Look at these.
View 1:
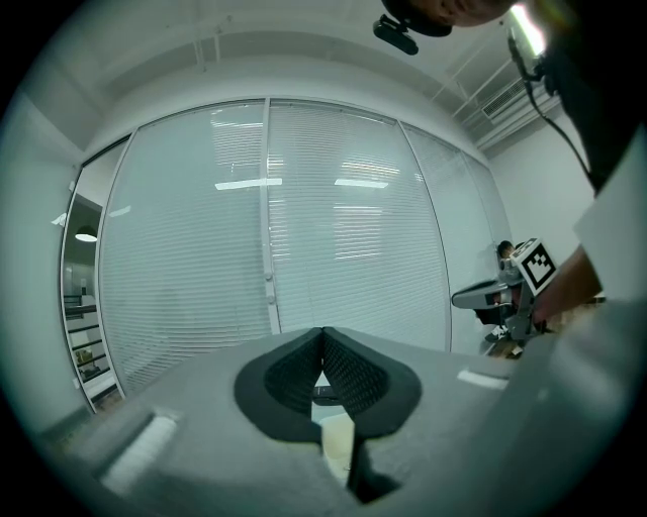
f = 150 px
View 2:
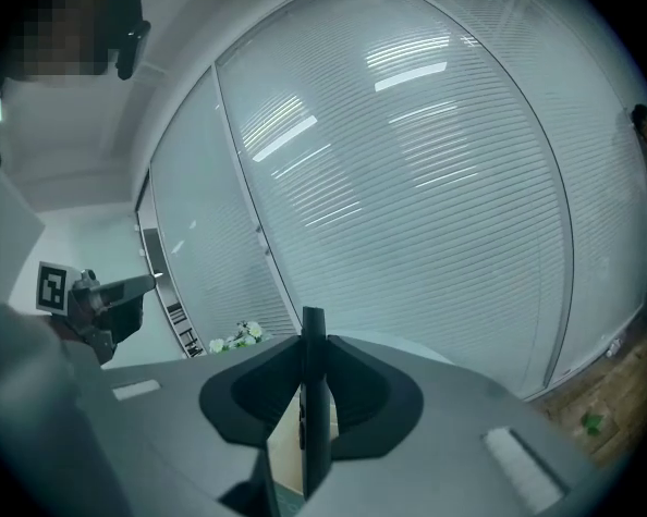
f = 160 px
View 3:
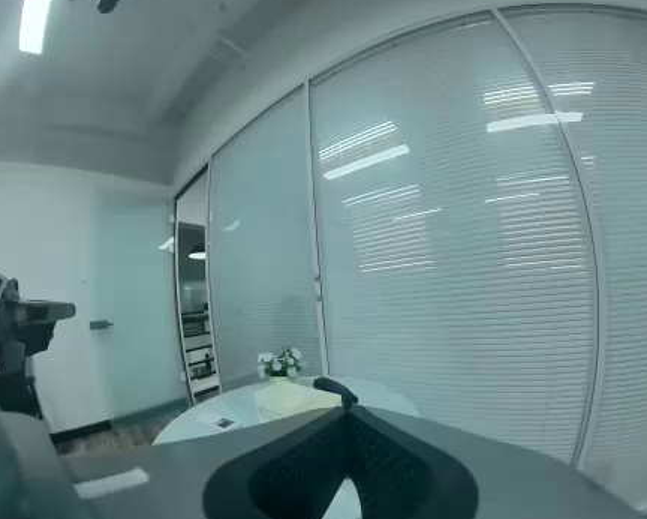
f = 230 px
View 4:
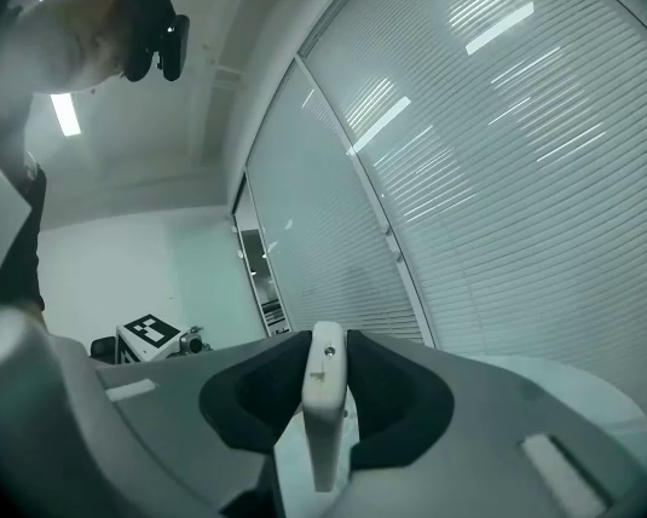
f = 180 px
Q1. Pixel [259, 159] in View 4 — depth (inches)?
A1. about 51.0 inches

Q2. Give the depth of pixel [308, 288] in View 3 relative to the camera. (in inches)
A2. about 43.8 inches

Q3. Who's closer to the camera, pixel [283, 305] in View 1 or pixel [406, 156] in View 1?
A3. pixel [283, 305] in View 1

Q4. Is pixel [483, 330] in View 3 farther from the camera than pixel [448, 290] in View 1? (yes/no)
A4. no

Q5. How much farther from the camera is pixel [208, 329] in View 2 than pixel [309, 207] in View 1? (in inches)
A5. 11.1 inches

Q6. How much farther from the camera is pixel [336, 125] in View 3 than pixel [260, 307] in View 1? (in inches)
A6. 19.3 inches

